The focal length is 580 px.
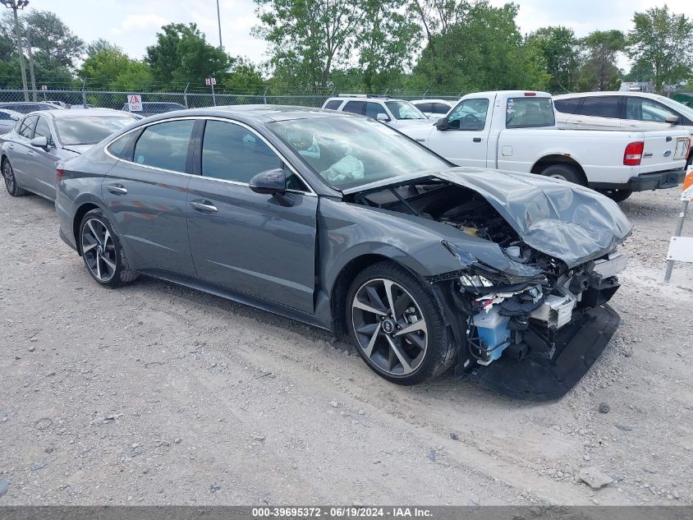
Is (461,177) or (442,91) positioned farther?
(442,91)

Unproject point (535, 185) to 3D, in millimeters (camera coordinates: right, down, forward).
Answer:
(1372, -542, 4185)

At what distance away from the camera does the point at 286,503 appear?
271 cm

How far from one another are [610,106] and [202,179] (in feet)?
33.4

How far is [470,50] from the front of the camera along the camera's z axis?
38.9 meters

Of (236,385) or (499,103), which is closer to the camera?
(236,385)

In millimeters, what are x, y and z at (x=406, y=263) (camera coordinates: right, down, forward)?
(354, 19, 3389)

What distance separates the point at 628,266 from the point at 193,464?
499cm

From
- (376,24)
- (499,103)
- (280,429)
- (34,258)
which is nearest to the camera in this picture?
(280,429)

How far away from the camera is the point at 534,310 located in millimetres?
3335

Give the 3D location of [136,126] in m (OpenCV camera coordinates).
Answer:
(-1.93, -1.22, 5.30)

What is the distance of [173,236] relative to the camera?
473 centimetres

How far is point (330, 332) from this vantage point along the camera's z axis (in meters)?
4.02

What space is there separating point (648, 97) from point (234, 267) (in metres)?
10.6

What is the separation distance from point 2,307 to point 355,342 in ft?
11.4

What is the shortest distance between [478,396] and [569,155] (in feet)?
19.3

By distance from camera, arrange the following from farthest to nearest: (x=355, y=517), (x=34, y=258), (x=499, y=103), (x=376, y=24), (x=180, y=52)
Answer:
(x=180, y=52), (x=376, y=24), (x=499, y=103), (x=34, y=258), (x=355, y=517)

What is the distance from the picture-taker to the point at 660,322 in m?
4.63

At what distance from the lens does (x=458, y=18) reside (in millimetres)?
39006

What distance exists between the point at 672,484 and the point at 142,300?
14.3ft

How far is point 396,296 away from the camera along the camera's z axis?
11.7 feet

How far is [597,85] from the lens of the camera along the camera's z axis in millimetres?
68210
